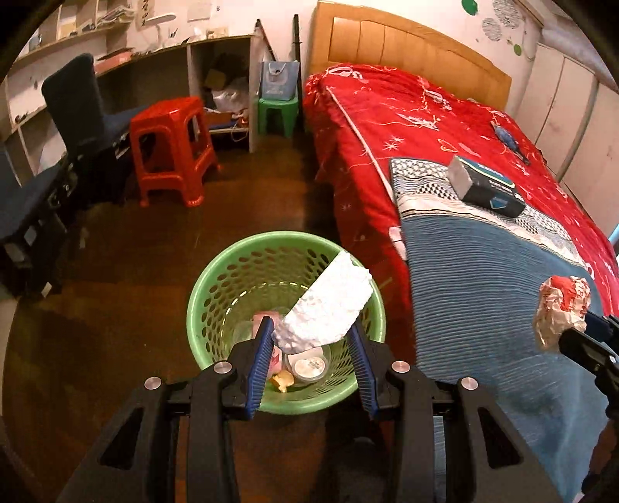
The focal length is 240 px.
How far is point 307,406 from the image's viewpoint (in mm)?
239

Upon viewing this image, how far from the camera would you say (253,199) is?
3.446 ft

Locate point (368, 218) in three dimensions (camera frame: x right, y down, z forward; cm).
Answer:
(10.0, -7.4, 38.5)

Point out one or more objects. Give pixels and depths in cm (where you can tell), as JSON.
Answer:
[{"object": "dark box", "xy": [483, 186], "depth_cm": 31.3}, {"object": "green perforated bin", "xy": [216, 294], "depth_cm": 35.3}, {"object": "wrapper", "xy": [560, 310]}, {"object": "green stool", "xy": [278, 104], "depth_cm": 128.5}, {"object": "white foam chunk", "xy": [326, 308], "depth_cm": 10.9}, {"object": "red stool", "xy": [170, 147]}]

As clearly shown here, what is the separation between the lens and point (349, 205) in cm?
55.7

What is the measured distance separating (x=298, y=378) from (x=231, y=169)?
1.14 m

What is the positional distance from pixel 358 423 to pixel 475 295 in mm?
508

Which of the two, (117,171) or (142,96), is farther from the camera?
(142,96)

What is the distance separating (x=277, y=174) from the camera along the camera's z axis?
1198mm

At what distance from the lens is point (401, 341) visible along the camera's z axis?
28.1 cm

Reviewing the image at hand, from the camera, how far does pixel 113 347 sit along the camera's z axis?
1.832 ft

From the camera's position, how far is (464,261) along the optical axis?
258 mm

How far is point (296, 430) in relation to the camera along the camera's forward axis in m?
0.52

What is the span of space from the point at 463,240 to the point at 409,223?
84 millimetres

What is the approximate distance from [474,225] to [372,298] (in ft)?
0.63

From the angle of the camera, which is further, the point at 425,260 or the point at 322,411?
the point at 322,411

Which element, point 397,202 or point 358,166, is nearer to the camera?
point 397,202

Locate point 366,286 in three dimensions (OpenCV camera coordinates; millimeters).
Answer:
(29, 12, 119)
